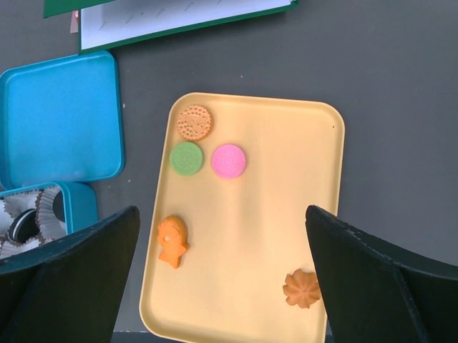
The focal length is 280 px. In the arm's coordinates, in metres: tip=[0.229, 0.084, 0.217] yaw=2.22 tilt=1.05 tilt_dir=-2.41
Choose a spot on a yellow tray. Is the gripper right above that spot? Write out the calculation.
Yellow tray: pixel (315, 186)
Where the gripper would land: (249, 218)
Error right in the picture: about 0.081 m
Error up in the picture: about 0.039 m
Picture right, in the arm's axes = (cos(yaw), sin(yaw)) = (cos(2.22), sin(2.22)) = (-0.605, 0.797)
Picture up, in the arm's axes = (-sin(yaw), cos(yaw)) = (-0.797, -0.605)
Move = error right * picture right + error up * picture up = 0.081 * (-0.605, 0.797) + 0.039 * (-0.797, -0.605) = (-0.080, 0.041) m
Target = tip + move = (0.229, 0.084) + (-0.080, 0.041) = (0.149, 0.125) m
Length of the move = sqrt((-0.080)^2 + 0.041^2) = 0.090 m
Lined up (within 0.02 m)? 0.090 >= 0.02, so no
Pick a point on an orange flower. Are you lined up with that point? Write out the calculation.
Orange flower: pixel (301, 288)
Where the gripper would land: (249, 218)
Error right in the picture: about 0.060 m
Error up in the picture: about -0.080 m
Picture right, in the arm's axes = (cos(yaw), sin(yaw)) = (cos(2.22), sin(2.22)) = (-0.605, 0.797)
Picture up, in the arm's axes = (-sin(yaw), cos(yaw)) = (-0.797, -0.605)
Move = error right * picture right + error up * picture up = 0.060 * (-0.605, 0.797) + (-0.080) * (-0.797, -0.605) = (0.027, 0.096) m
Target = tip + move = (0.229, 0.084) + (0.027, 0.096) = (0.256, 0.180) m
Length of the move = sqrt(0.027^2 + 0.096^2) = 0.100 m
Lined up (within 0.02 m)? 0.100 >= 0.02, so no
